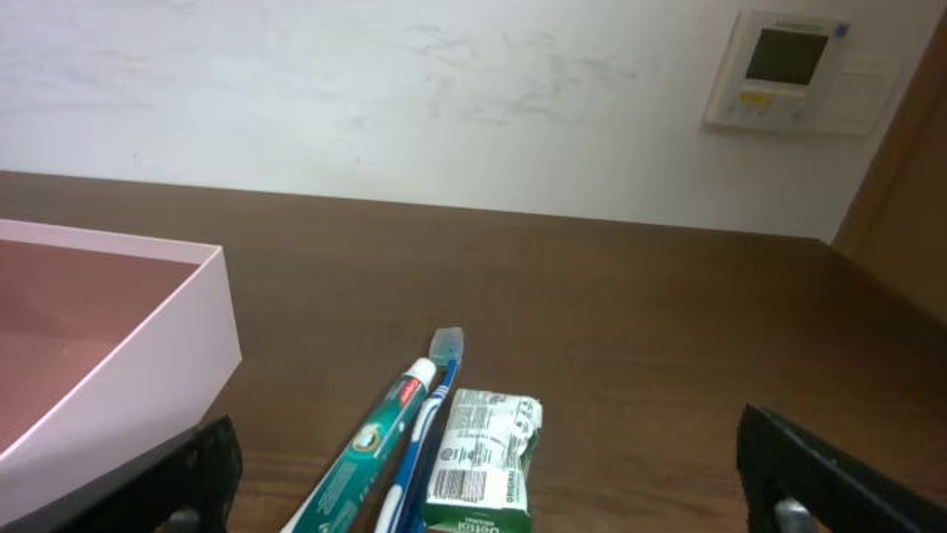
Operator: To bring the camera into contact with one of the toothbrush at pixel <446, 354> or the green packet at pixel <475, 504>, which needs more travel?
Robot: The toothbrush.
Operator: Were the photo printed and hung upside down on a wall, which of the toothbrush at pixel <446, 354> or the green packet at pixel <475, 504> would be seen nearer the floor?
Robot: The toothbrush.
Operator: Trimming the image upward from its lower edge, which of the toothbrush at pixel <446, 354> or the green packet at pixel <475, 504> is the last to be trimmed off?
Robot: The toothbrush.
